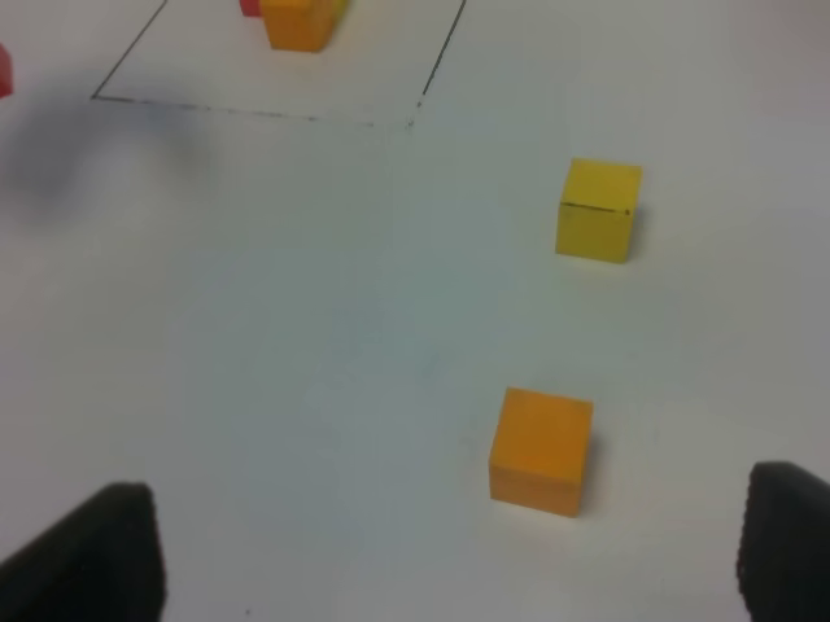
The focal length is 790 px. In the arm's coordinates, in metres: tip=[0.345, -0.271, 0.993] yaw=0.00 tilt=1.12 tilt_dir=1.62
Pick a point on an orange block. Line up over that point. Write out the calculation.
Orange block: at (540, 443)
Where the gripper would land: below the picture
Error right in the picture ≈ 0.041 m
Error up in the picture ≈ 0.130 m
Picture right, in the arm's axes = (cos(yaw), sin(yaw)) = (cos(0.00), sin(0.00)) = (1.000, 0.000)
Picture up, in the arm's axes = (-sin(yaw), cos(yaw)) = (0.000, 1.000)
Move = error right × picture right + error up × picture up = 0.041 × (1.000, 0.000) + 0.130 × (0.000, 1.000) = (0.041, 0.130) m
New position = tip + move = (0.345, -0.271) + (0.041, 0.130) = (0.386, -0.141) m
Distance to move = √(0.041² + 0.130²) = 0.136 m
Lined up before the move (within 0.02 m)? 0.136 ≥ 0.02, so no
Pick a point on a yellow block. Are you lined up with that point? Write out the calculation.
Yellow block: at (601, 193)
Where the gripper would land: below the picture
Error right in the picture ≈ 0.092 m
Error up in the picture ≈ 0.281 m
Picture right, in the arm's axes = (cos(yaw), sin(yaw)) = (cos(0.00), sin(0.00)) = (1.000, 0.000)
Picture up, in the arm's axes = (-sin(yaw), cos(yaw)) = (0.000, 1.000)
Move = error right × picture right + error up × picture up = 0.092 × (1.000, 0.000) + 0.281 × (0.000, 1.000) = (0.092, 0.281) m
New position = tip + move = (0.345, -0.271) + (0.092, 0.281) = (0.437, 0.010) m
Distance to move = √(0.092² + 0.281²) = 0.296 m
Lined up (within 0.02 m)? 0.296 ≥ 0.02, so no
